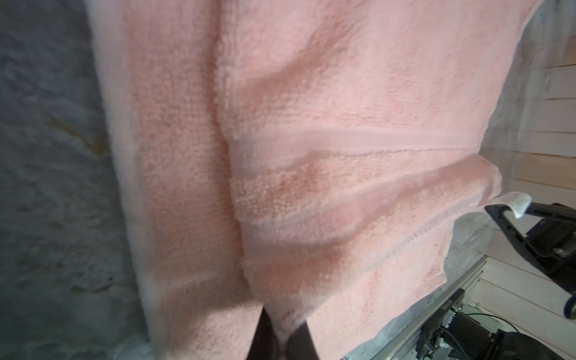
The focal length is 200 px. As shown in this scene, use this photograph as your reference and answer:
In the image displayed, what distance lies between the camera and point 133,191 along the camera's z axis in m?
0.064

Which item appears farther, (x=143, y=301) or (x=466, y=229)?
(x=466, y=229)

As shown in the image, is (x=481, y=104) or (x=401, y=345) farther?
(x=401, y=345)

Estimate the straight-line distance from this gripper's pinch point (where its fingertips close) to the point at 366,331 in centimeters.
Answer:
14.9

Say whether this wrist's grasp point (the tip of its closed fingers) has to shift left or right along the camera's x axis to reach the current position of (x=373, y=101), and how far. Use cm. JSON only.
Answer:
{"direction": "right", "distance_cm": 4.0}

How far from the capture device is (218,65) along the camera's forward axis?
2.30 inches

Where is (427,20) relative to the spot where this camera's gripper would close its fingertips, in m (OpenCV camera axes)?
(0.070, -0.124, 0.002)

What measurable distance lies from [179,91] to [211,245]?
0.053 m

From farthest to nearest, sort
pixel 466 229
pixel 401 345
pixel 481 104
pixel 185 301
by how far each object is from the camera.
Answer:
pixel 466 229, pixel 401 345, pixel 481 104, pixel 185 301

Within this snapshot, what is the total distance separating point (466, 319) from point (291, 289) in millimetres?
499

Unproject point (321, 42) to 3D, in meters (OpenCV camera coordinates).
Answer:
(0.012, -0.043, 0.065)

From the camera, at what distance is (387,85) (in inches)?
3.54

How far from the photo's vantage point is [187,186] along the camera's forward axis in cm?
7.2

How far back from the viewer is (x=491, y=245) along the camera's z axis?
579mm

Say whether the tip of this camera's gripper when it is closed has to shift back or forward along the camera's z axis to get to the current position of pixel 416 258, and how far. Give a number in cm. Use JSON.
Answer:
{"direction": "forward", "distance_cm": 12.2}

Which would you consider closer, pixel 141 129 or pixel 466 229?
pixel 141 129

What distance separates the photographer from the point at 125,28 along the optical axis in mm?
53

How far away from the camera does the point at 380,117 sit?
9.2cm

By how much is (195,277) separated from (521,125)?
55.5 cm

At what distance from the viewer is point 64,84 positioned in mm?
52

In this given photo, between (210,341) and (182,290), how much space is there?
3.1 cm

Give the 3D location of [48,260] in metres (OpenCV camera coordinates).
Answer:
(-0.069, 0.021, 0.059)

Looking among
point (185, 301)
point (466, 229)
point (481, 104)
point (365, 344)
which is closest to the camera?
point (185, 301)

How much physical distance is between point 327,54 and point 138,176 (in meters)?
0.071

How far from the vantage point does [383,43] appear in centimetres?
8.0

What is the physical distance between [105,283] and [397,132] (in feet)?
0.454

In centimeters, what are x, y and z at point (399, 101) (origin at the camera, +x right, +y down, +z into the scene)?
(5.8, -3.8, 9.9)
